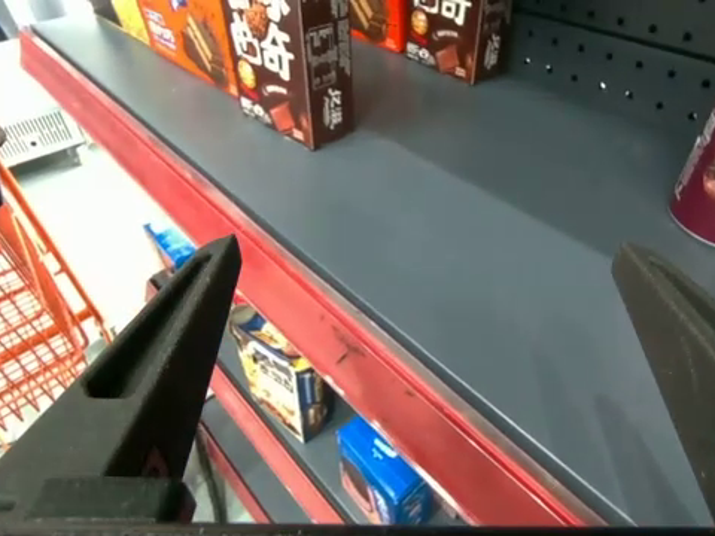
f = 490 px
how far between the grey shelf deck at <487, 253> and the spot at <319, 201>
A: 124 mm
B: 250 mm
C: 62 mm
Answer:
A
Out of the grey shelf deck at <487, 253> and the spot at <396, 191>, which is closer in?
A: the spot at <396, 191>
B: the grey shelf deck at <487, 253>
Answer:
B
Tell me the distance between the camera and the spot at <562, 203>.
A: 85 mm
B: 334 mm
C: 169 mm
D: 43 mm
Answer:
B
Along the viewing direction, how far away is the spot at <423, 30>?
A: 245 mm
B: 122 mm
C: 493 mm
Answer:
C
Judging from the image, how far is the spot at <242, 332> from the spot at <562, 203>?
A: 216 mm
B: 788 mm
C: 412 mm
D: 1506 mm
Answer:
C
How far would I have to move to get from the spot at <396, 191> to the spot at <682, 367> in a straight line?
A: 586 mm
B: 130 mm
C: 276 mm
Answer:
C
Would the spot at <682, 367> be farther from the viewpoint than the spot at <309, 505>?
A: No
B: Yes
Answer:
A
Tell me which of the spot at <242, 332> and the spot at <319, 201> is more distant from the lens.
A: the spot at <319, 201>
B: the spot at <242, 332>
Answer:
B
